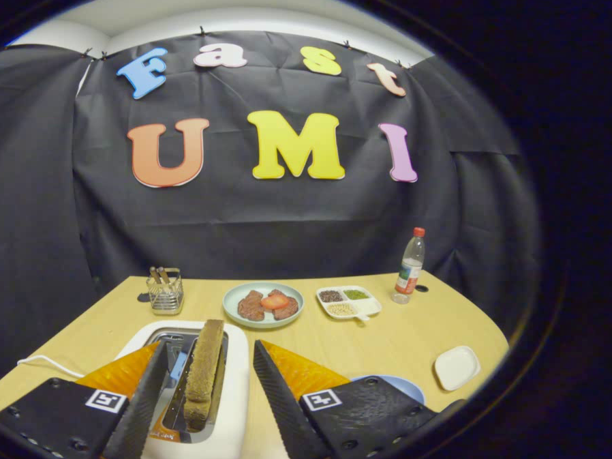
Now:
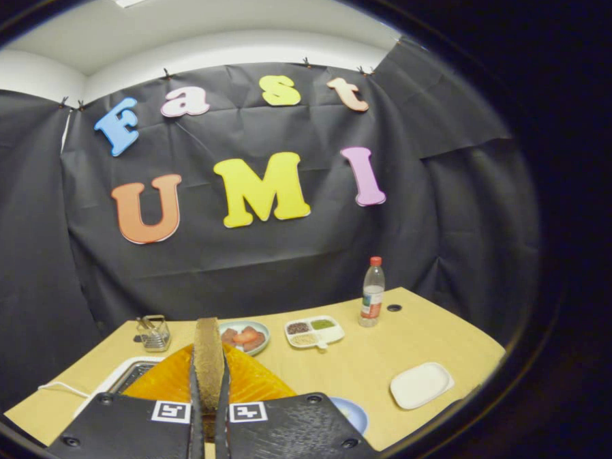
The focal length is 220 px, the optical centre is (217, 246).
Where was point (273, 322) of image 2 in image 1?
[303, 288]
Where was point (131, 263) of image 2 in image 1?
[140, 208]
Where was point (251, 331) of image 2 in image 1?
[280, 296]
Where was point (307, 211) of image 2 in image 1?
[341, 174]
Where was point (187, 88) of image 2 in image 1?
[223, 44]
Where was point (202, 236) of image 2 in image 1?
[226, 185]
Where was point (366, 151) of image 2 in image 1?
[403, 131]
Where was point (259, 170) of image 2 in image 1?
[296, 125]
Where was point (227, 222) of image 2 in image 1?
[256, 173]
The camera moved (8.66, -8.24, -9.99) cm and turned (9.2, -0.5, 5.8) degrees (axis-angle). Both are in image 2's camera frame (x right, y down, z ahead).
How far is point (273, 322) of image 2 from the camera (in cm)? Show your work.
Same point in image 1: (303, 288)
Lens distortion: too large to triangulate
Depth by eye ≈ 69.8 cm
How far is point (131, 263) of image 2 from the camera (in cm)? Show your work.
Same point in image 1: (140, 208)
Lens distortion: too large to triangulate
Depth by eye ≈ 94.4 cm
